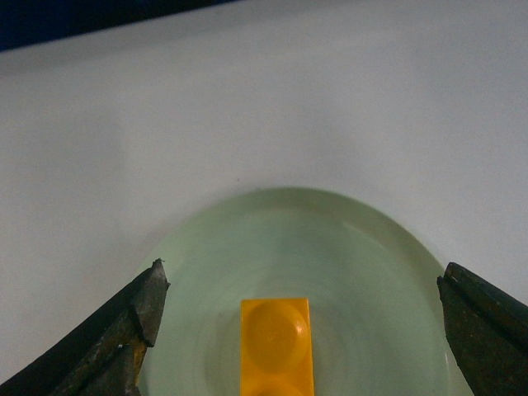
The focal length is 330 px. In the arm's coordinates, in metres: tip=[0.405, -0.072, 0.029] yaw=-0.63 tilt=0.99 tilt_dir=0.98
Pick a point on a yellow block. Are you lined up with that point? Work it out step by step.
Yellow block: pixel (277, 343)
Spot straight below the gripper: (300, 298)
Error right in the picture ≈ -0.010 m
Error up in the picture ≈ -0.015 m
Picture right, in the arm's axes = (cos(yaw), sin(yaw)) = (cos(-0.63), sin(-0.63)) = (0.808, -0.589)
Picture up, in the arm's axes = (-sin(yaw), cos(yaw)) = (0.589, 0.808)
Move = error right · picture right + error up · picture up = -0.010 · (0.808, -0.589) + (-0.015) · (0.589, 0.808) = (-0.017, -0.006) m
New position = tip + move = (0.405, -0.072) + (-0.017, -0.006) = (0.388, -0.078) m
Distance to move = √((-0.017)² + (-0.006)²) = 0.018 m
Lined up (within 0.02 m)? 0.018 < 0.02, so yes
